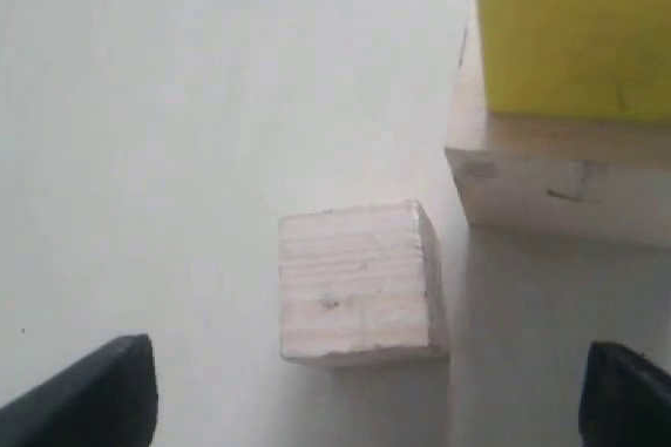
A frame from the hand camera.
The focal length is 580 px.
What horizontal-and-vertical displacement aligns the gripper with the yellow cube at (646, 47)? Right: 0.05 metres, then up: 0.06 metres
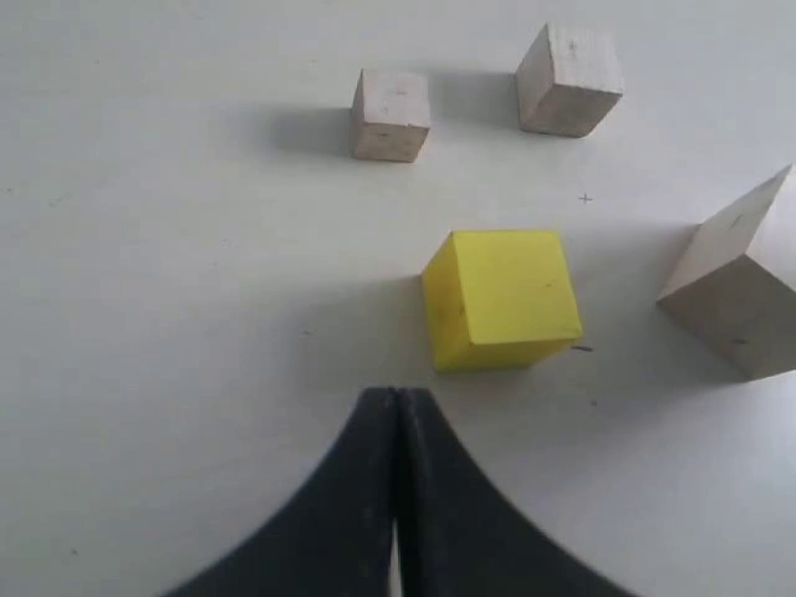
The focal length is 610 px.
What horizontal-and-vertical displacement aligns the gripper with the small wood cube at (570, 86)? Right: 0.11 metres, then up: 0.05 metres
